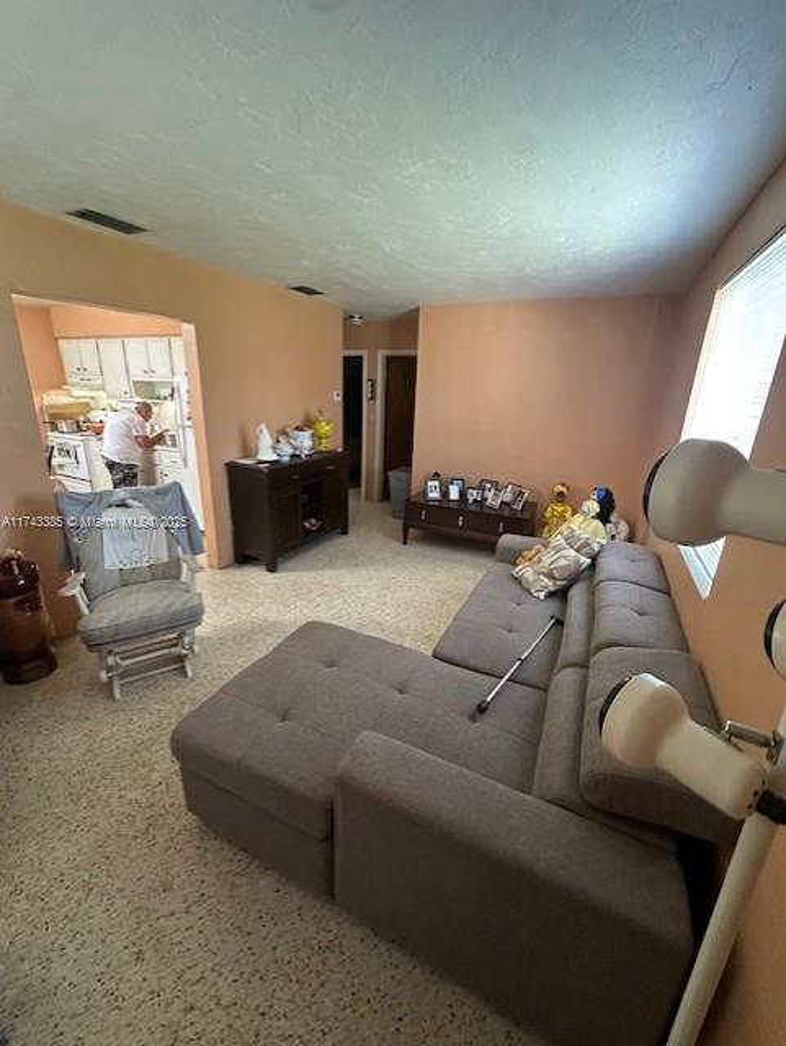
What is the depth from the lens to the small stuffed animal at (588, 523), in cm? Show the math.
Edge pixels: (572, 516), (607, 541)
True size across the line of sight ≈ 29.0 cm
Size in pixels = √((607 − 572)² + (541 − 516)²) = 43 px
Focal length ≈ 450 px
Distance from the camera = focal length × true size / size in pixels = 450 × 29.0 / 43 = 303.5 cm
